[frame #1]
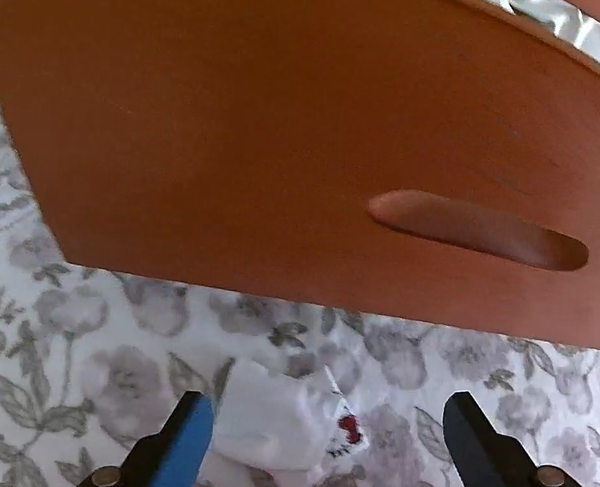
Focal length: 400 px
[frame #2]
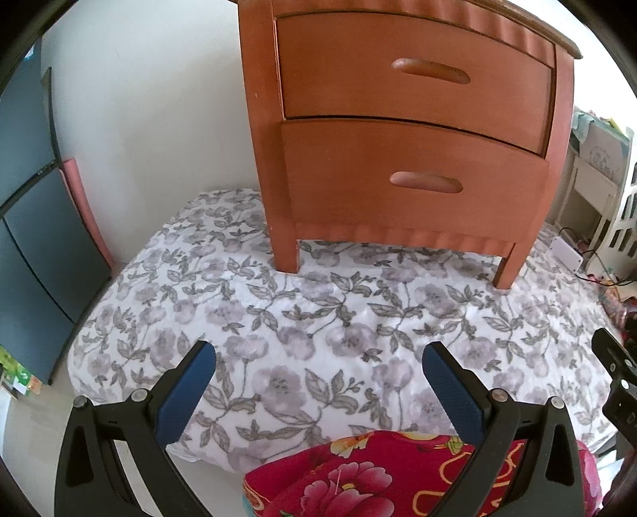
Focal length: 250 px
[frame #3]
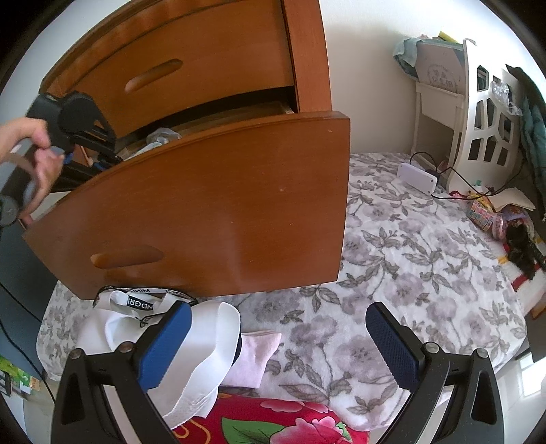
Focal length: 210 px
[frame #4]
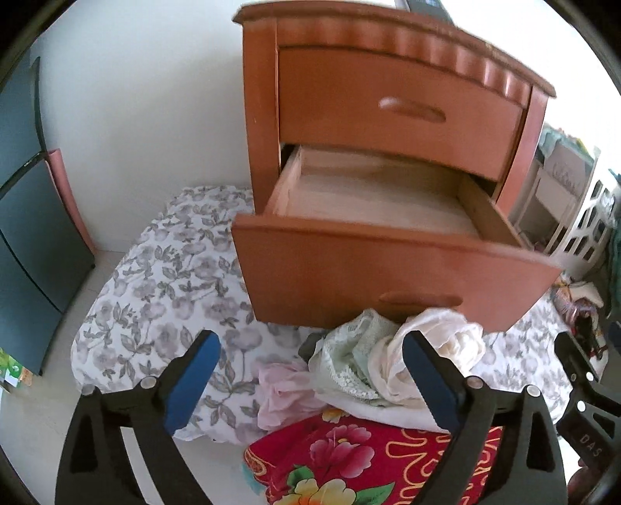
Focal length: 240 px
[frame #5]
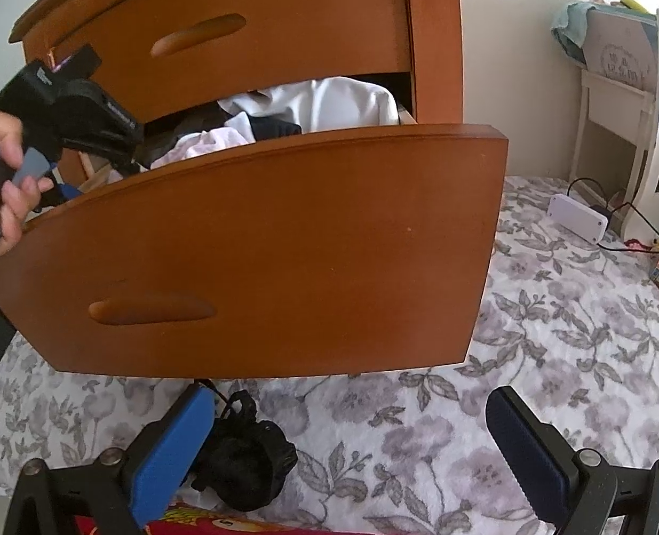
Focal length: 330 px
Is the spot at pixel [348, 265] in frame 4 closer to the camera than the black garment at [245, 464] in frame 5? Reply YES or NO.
YES.
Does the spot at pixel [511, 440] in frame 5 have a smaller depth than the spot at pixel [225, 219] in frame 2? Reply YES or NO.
YES.
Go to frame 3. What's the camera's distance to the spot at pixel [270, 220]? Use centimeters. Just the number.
13.3
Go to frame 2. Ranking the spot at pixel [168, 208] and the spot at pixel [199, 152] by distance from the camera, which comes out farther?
spot at pixel [168, 208]
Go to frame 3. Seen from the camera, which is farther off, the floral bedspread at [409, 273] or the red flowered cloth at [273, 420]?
floral bedspread
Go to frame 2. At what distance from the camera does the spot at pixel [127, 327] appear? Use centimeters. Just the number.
30.0
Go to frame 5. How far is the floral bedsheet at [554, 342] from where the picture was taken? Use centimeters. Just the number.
31.3
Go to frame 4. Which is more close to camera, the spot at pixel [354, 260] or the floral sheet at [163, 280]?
spot at pixel [354, 260]
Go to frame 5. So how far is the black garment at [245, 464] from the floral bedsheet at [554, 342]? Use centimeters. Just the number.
35.3
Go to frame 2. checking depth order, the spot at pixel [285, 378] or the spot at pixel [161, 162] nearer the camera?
spot at pixel [285, 378]
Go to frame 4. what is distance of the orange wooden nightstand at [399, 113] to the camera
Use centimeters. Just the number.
25.2
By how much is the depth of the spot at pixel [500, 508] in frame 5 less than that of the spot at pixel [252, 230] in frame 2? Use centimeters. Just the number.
29.0
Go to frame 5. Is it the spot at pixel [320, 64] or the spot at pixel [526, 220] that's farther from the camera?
spot at pixel [526, 220]
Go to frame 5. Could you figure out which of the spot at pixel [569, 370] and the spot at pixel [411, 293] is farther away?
spot at pixel [569, 370]
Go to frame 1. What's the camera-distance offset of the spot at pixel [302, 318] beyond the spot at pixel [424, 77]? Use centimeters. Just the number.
21.9
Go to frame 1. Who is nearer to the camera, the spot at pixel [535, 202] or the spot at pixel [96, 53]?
spot at pixel [96, 53]
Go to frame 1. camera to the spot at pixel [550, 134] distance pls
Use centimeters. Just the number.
9.8
